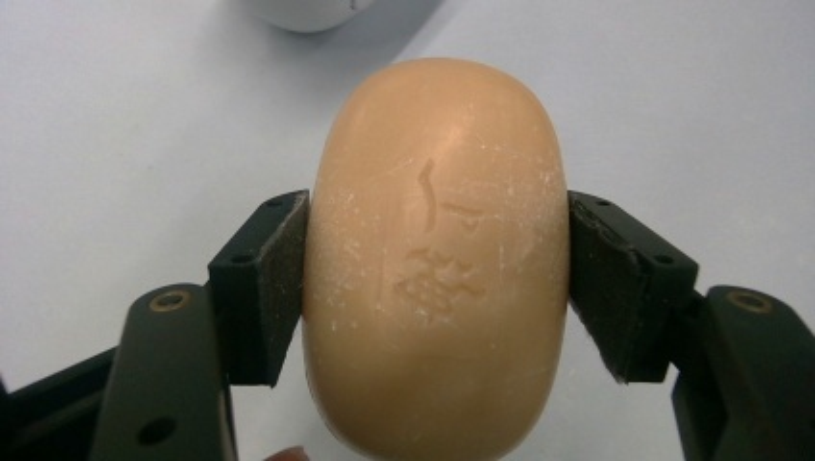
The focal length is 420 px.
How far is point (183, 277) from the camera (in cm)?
18.4
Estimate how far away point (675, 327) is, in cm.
7.3
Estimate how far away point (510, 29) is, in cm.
21.1
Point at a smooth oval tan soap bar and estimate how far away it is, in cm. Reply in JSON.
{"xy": [433, 302], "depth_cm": 7.5}
